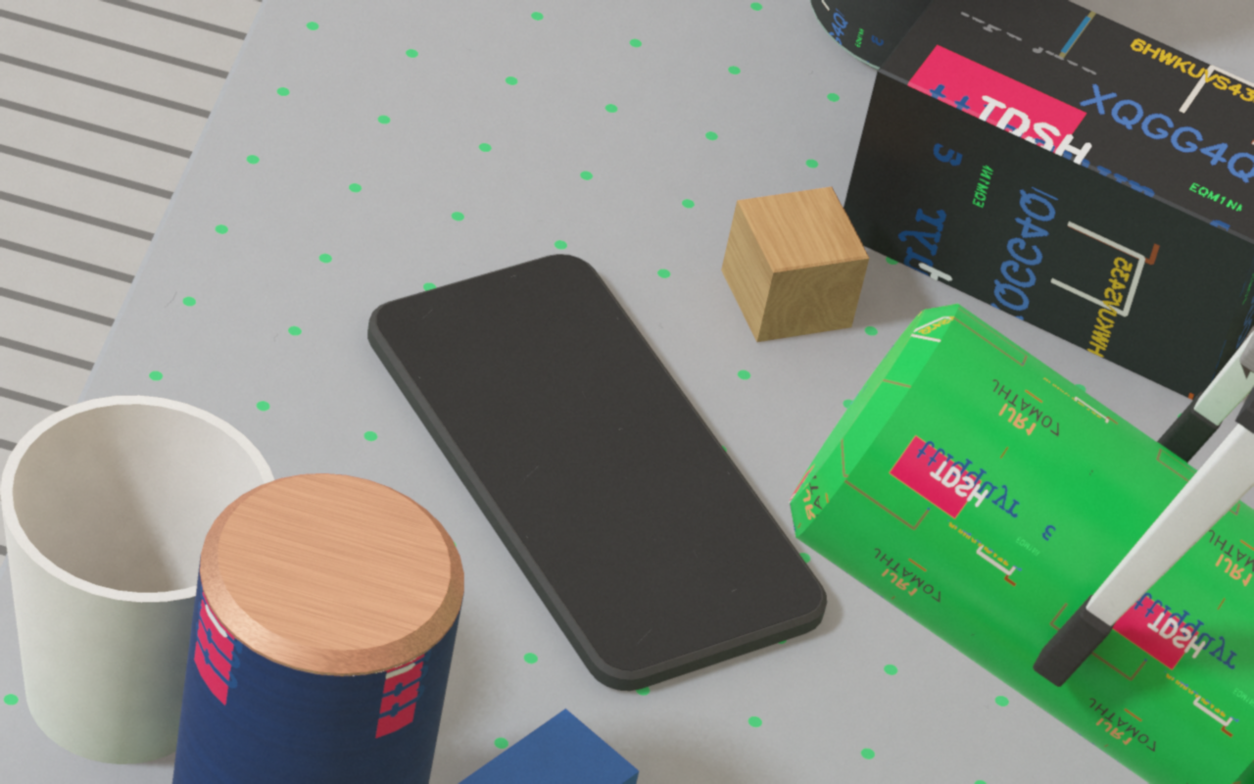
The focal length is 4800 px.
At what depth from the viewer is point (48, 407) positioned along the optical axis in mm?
2620

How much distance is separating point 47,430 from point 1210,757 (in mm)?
324

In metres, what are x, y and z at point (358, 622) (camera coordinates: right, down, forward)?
(-0.066, 0.057, 1.178)

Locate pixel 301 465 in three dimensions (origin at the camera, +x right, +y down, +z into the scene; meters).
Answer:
(-0.093, 0.021, 1.378)

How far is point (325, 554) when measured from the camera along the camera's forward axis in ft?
3.910

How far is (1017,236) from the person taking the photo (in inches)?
56.72

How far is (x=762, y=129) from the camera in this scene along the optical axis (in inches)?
59.22

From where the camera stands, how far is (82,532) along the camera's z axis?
1298 millimetres

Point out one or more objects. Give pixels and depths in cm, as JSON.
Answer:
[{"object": "phone", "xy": [596, 471], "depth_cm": 138.1}]

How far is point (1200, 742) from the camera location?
114.8 cm

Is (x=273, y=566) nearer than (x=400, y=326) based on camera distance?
Yes

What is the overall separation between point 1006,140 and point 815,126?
10.4 cm

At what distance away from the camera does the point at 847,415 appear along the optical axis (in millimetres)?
1185

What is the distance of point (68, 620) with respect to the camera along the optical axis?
1.243 meters

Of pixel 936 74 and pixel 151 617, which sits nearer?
pixel 151 617

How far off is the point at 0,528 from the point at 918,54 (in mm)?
1210

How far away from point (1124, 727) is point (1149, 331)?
303 mm

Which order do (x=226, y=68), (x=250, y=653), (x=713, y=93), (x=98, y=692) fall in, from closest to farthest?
(x=250, y=653) < (x=98, y=692) < (x=713, y=93) < (x=226, y=68)
